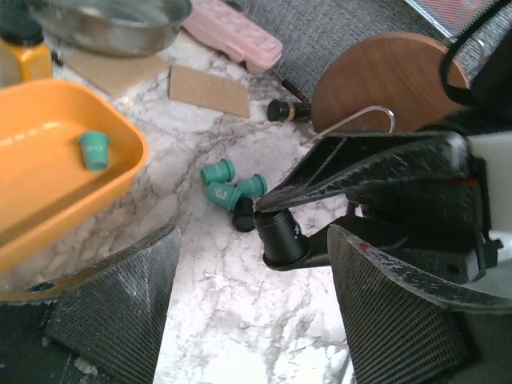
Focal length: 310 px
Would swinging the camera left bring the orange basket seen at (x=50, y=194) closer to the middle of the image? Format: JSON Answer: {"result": "yes"}
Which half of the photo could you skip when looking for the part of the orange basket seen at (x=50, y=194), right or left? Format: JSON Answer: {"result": "right"}
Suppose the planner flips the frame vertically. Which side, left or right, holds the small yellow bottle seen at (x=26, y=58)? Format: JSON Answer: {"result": "left"}
